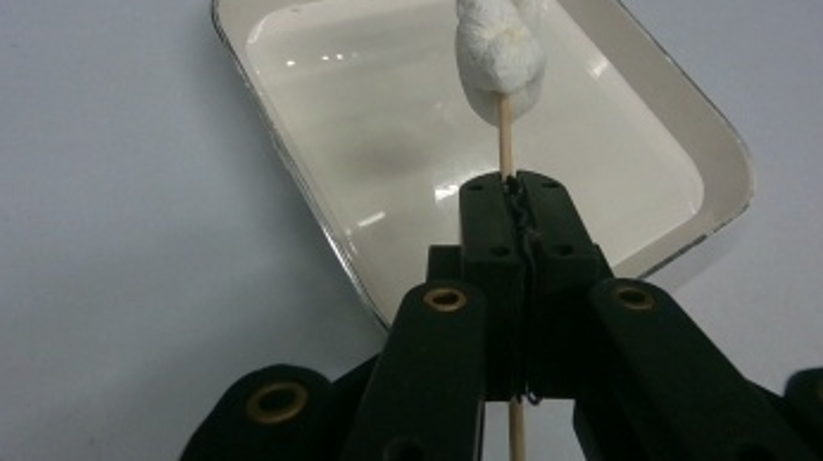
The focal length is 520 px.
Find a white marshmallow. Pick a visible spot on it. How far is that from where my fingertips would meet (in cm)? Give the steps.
Where the fingertips would meet: at (505, 209), depth ≈ 11.2 cm
White marshmallow: at (498, 51), depth ≈ 9.4 cm
Ahead = object depth - fingertip depth = 9.4 - 11.2 = -1.8 cm
Right of the fingertips ≈ -0.3 cm
Down from the fingertips ≈ -2.9 cm
Total distance = sqrt(ahead^2 + right^2 + down^2) = sqrt((-1.8)^2 + (-0.3)^2 + (-2.9)^2) = 3.4 cm
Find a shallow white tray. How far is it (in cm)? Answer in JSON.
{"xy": [334, 15], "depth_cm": 18.8}
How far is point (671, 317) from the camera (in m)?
0.07
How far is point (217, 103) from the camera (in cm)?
15.9
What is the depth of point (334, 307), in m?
0.14
